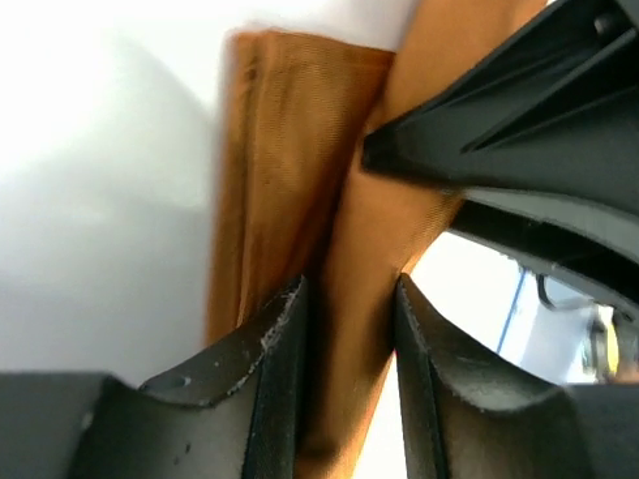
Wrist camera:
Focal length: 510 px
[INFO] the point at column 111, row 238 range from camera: 102 mm
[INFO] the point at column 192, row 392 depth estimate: 72 mm
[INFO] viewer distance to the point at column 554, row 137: 120 mm
